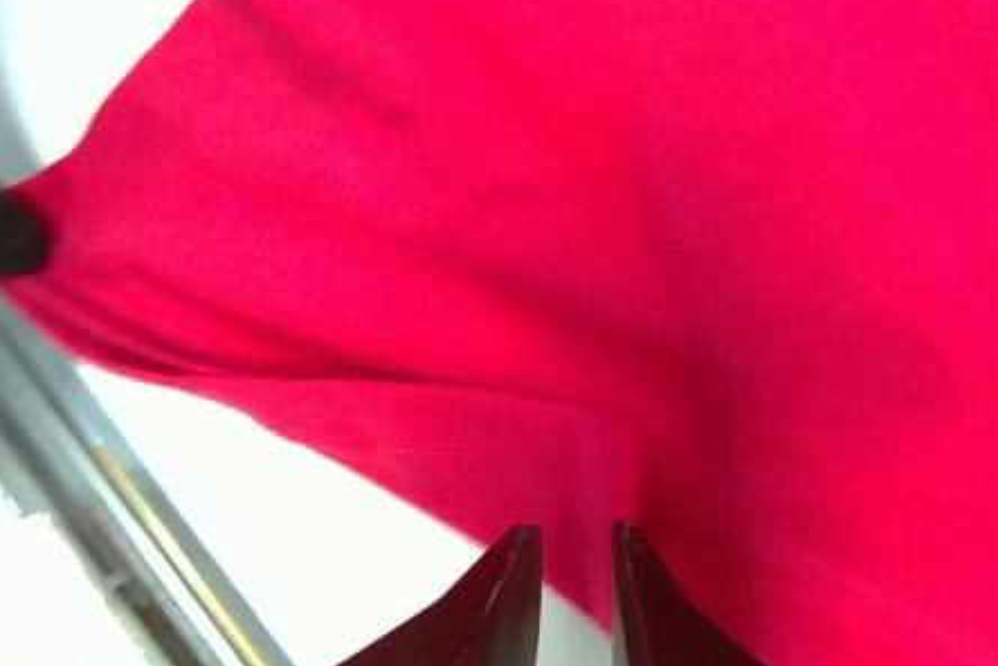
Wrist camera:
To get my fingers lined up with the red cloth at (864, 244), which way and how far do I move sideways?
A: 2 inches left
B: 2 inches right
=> B: 2 inches right
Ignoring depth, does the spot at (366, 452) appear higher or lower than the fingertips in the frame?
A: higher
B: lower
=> A: higher
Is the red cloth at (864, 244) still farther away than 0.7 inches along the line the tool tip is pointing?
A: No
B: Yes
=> B: Yes
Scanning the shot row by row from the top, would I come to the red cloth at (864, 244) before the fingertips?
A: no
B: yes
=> B: yes
